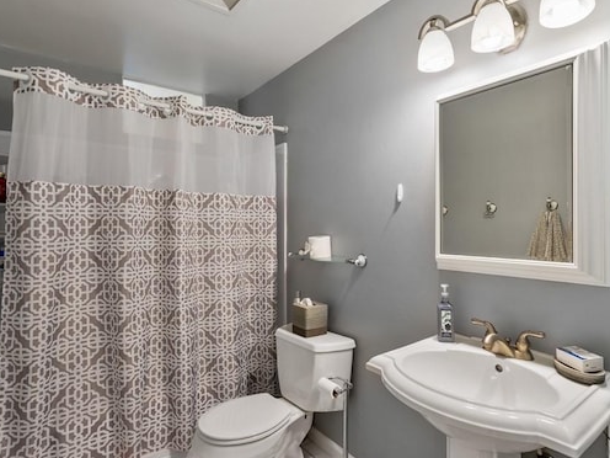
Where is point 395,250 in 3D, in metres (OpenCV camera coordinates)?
(0.42, 0.10, 1.60)

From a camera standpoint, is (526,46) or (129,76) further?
(129,76)

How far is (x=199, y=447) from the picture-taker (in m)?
1.61

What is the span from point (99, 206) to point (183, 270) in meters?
0.51

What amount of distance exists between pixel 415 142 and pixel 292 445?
1644mm

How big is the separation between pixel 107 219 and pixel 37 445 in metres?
1.05

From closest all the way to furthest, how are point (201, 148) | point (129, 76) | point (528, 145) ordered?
point (528, 145)
point (201, 148)
point (129, 76)

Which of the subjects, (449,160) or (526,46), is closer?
(526,46)

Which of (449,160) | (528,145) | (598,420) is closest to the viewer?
(598,420)

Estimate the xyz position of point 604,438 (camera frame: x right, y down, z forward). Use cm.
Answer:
(86, 60, 92)

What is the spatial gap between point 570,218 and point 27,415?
2290mm

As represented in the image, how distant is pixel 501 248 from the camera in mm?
1183

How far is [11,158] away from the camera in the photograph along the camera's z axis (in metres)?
1.67

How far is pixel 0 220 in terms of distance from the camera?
7.07ft

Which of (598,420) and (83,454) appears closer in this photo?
(598,420)

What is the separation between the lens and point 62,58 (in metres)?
2.38

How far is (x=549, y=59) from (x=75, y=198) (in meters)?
2.01

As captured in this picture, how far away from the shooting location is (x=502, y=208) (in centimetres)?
119

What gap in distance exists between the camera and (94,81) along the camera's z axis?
2521mm

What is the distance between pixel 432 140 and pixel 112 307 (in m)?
1.72

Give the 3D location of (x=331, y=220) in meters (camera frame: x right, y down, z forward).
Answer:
(0.16, -0.04, 2.00)

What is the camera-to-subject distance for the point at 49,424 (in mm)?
1714

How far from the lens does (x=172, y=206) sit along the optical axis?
1.97 meters
